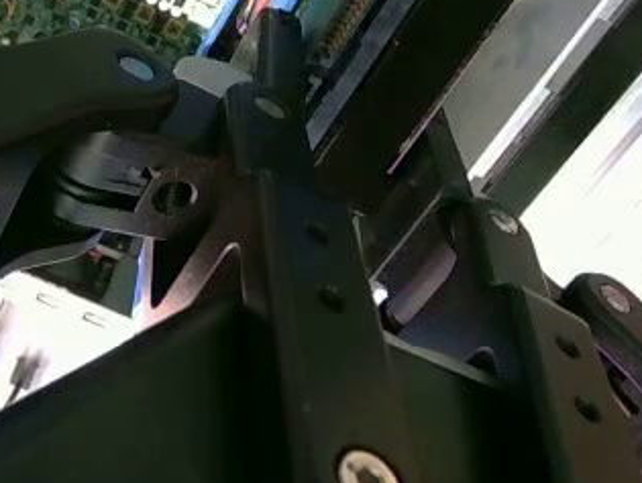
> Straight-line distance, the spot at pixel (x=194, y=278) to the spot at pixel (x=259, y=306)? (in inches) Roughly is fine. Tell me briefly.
Roughly 1 inch.
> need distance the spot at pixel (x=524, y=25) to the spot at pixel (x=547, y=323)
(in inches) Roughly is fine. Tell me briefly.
Roughly 12 inches in a straight line.
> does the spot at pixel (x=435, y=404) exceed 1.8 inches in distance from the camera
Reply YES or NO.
YES.
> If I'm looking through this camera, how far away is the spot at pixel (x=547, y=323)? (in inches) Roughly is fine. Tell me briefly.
Roughly 4 inches.
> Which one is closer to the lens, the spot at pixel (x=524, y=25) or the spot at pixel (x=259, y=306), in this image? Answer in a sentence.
That's the spot at pixel (x=259, y=306).
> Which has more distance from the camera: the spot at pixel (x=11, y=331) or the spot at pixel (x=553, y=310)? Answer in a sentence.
It would be the spot at pixel (x=11, y=331).
